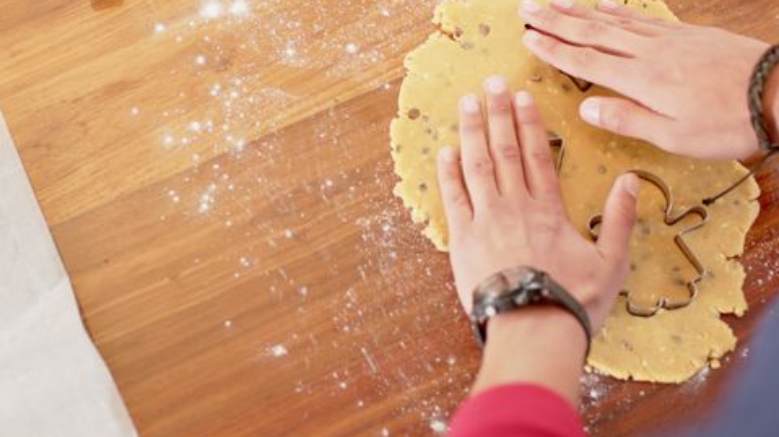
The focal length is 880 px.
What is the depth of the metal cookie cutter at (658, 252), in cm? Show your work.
Opposite edges: (649, 171), (639, 317)
True size across the line of sight ≈ 15.0 cm
Size in the image = √((649 - 639)² + (317 - 171)²) = 146 px
Depth = focal length · true size / size in the image = 880 · 15.0 / 146 = 90.4 cm
